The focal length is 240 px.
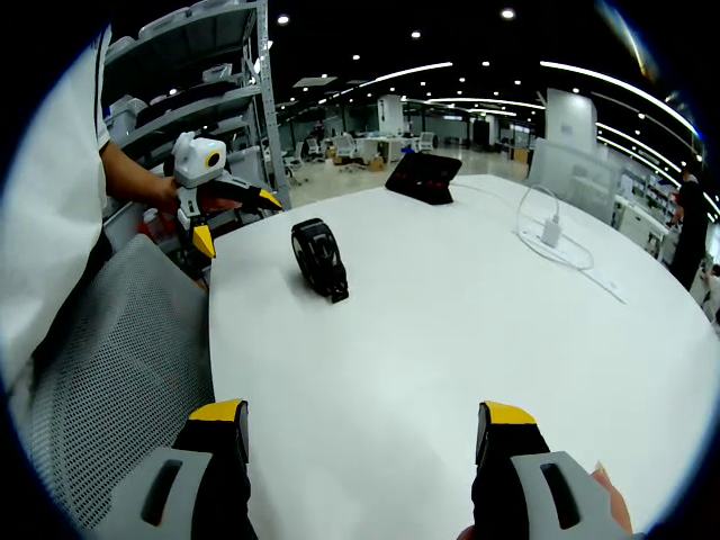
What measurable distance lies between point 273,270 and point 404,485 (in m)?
0.332

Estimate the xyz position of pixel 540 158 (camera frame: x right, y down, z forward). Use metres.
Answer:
(0.813, -0.588, 0.746)

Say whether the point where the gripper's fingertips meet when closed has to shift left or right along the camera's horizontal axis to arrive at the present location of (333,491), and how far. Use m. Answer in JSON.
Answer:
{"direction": "left", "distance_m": 0.026}

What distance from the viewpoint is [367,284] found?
12.47 inches

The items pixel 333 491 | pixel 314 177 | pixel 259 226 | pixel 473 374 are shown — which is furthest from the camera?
pixel 314 177

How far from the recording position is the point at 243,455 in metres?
0.070

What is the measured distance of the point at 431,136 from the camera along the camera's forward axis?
414.6 centimetres

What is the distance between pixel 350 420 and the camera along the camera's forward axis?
0.577ft

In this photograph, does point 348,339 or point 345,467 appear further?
point 348,339

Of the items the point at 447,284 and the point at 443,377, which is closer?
the point at 443,377

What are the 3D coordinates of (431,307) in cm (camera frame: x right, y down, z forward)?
(8.1, 2.6, 27.5)

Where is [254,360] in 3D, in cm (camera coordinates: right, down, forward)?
(-11.4, 7.9, 22.6)

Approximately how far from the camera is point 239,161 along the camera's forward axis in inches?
35.93

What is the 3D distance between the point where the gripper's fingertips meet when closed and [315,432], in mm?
83

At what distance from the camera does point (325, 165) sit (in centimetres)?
424.8

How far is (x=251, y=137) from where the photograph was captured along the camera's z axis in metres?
1.131

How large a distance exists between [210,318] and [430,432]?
0.295 metres

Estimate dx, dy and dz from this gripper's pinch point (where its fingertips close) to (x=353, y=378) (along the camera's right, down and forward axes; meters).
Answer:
(-0.012, 0.023, 0.083)

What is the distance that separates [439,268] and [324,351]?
0.672 ft

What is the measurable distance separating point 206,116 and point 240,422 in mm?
1373

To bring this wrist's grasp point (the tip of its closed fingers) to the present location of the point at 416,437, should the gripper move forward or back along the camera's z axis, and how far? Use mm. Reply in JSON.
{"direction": "forward", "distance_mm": 35}

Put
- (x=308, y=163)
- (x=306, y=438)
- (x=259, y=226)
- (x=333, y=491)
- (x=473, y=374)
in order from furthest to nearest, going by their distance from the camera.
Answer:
(x=308, y=163) > (x=259, y=226) > (x=473, y=374) > (x=306, y=438) > (x=333, y=491)

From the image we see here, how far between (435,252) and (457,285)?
8.5 centimetres

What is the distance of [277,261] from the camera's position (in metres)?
0.376

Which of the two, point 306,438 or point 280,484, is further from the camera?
point 306,438

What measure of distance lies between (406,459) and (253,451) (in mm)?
125

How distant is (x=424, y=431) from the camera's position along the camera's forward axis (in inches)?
6.43
